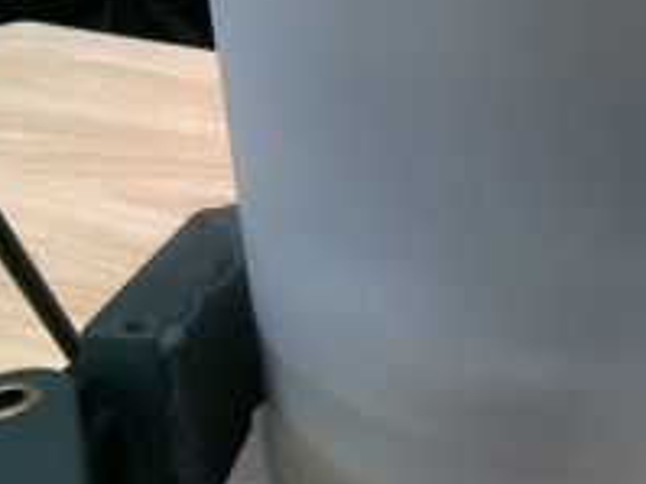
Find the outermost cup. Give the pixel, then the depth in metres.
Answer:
(527,173), 0.051 metres

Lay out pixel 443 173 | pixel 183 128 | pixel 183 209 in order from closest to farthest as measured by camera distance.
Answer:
pixel 443 173 < pixel 183 209 < pixel 183 128

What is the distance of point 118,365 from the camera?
0.071 meters

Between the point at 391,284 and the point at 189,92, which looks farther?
the point at 189,92

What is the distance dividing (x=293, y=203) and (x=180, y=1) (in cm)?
153.0

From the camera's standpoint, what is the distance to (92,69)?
0.473 meters

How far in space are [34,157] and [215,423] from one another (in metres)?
0.364

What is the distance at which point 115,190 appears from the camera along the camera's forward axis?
375 mm

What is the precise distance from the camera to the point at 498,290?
0.057 metres

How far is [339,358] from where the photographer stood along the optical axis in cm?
7.1

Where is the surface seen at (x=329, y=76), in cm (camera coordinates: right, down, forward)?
(0.1, -1.3, 5.5)

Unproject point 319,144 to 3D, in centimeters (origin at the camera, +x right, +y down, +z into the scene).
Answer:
(0.0, -0.8, 5.9)

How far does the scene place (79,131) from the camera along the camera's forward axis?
0.421m

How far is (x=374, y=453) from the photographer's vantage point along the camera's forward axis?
0.243 feet

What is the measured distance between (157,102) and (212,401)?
1.243 feet

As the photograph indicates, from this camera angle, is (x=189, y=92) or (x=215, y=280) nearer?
(x=215, y=280)

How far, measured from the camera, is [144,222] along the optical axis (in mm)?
353

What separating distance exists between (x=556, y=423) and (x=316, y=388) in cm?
2.5
